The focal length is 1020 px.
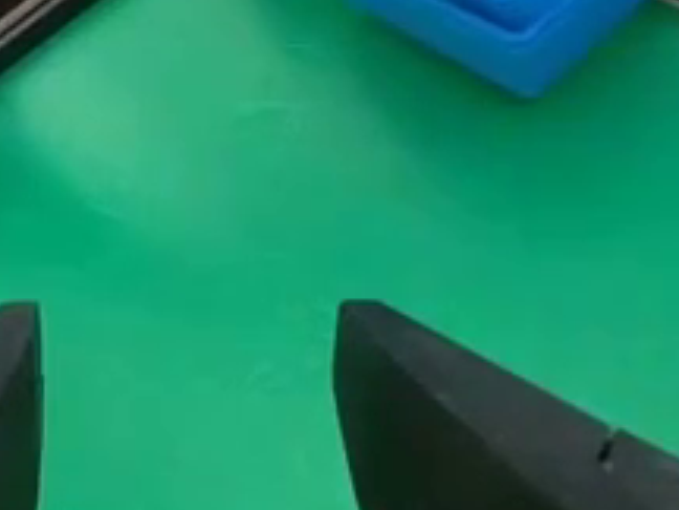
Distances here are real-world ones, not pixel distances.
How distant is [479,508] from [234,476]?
0.39 metres

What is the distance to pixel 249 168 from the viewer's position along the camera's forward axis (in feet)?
1.81

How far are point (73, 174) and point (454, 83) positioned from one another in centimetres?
21.7

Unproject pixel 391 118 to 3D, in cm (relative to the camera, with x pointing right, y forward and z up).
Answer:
(2.4, 54.4, 7.1)

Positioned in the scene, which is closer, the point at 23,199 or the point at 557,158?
the point at 557,158

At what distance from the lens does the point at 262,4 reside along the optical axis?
0.62 metres

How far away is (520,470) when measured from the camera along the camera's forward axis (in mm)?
75

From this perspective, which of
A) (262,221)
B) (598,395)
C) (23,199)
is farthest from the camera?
(23,199)

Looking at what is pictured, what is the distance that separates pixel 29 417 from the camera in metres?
0.09

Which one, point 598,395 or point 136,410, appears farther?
point 136,410

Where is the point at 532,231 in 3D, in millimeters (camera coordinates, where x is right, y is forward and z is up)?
(82, 489, 12)

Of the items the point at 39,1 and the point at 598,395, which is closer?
the point at 598,395

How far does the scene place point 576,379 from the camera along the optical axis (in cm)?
44.8

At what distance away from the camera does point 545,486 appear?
0.07 m

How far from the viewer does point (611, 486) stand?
2.89 inches

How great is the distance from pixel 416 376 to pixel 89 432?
0.42 metres

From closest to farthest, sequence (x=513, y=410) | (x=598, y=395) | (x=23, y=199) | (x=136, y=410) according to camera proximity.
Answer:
(x=513, y=410), (x=598, y=395), (x=136, y=410), (x=23, y=199)

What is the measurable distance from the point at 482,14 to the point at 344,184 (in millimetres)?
105

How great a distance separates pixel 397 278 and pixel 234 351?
8.3 centimetres

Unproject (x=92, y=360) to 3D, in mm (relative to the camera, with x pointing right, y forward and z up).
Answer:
(-124, 509, -54)

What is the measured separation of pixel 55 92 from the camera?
623 mm

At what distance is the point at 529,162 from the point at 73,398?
0.25m

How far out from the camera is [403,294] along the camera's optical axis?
0.49 metres
